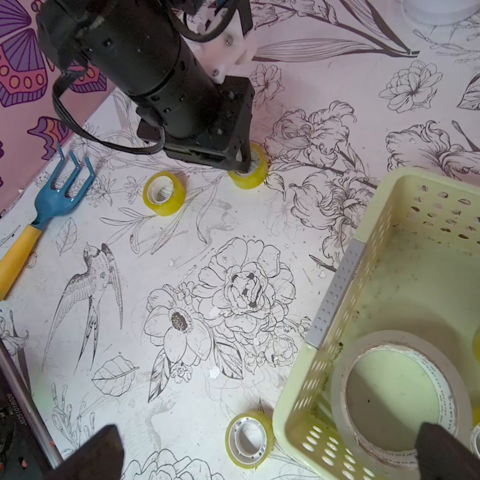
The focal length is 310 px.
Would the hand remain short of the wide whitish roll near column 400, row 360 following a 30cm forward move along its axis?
no
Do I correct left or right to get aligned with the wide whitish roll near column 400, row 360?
right
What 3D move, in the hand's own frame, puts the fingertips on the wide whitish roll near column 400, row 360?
right by 11.4cm, down by 10.2cm, forward by 15.0cm
